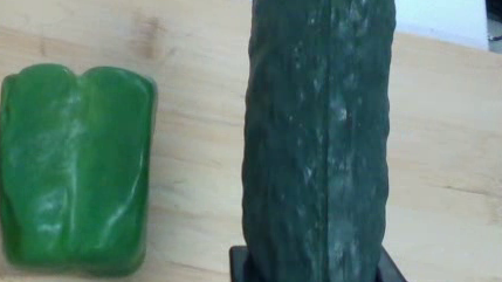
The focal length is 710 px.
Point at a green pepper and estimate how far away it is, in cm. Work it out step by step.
Pixel: (74, 184)
Edges: (64, 272), (79, 75)
Size in pixels = √((79 - 64)² + (272 - 75)²) = 198 px
Real size ≈ 7.6 cm
Distance from the camera = focal length · real size / size in pixels = 710 · 7.6 / 198 = 27.3 cm
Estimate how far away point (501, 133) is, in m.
0.352
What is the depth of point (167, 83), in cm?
34.9
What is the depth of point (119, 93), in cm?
27.4
